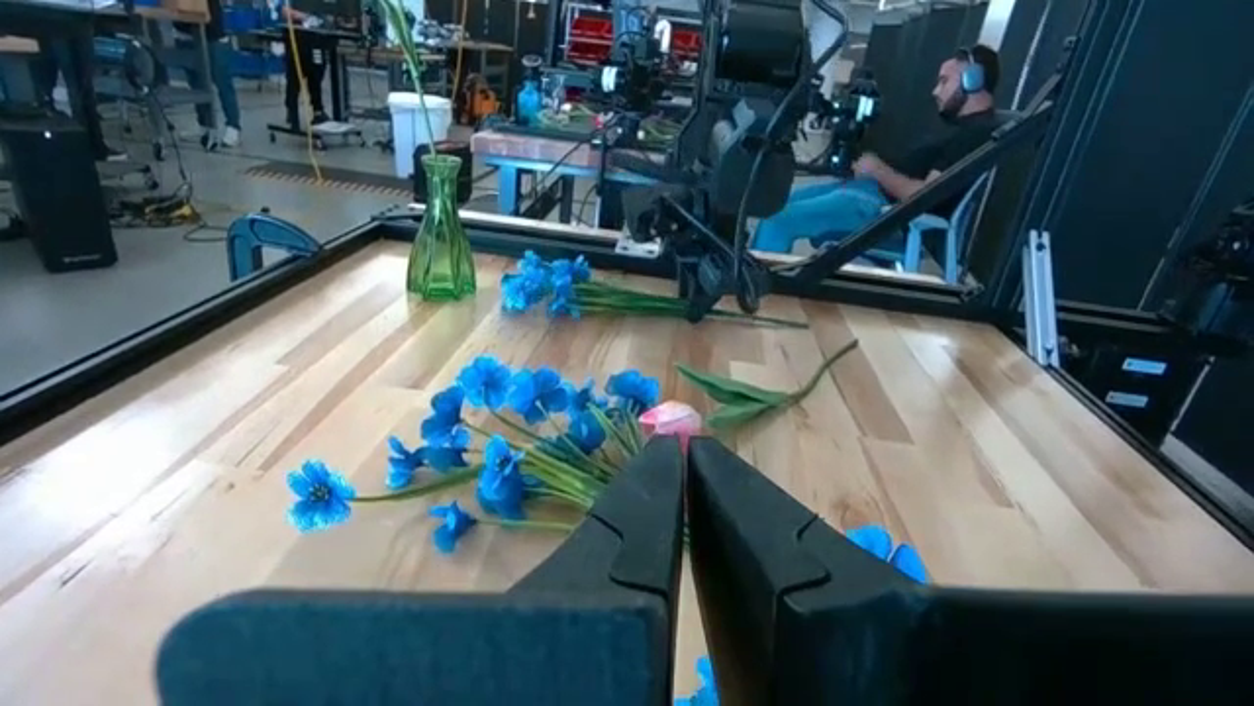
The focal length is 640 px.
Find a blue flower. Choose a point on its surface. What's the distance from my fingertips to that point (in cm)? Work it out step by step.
Where the fingertips would meet: pixel (690, 470), depth ≈ 11.0 cm
Blue flower: pixel (320, 487), depth ≈ 29.2 cm
Forward = object depth - fingertip depth = 29.2 - 11.0 = 18.2 cm
Right of the fingertips ≈ -15.4 cm
Down from the fingertips ≈ 4.0 cm
Total distance = sqrt(forward^2 + right^2 + down^2) = sqrt(18.2^2 + (-15.4)^2 + 4.0^2) = 24.2 cm
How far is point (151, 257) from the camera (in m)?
2.991
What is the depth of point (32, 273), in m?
2.686
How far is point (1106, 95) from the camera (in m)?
0.619
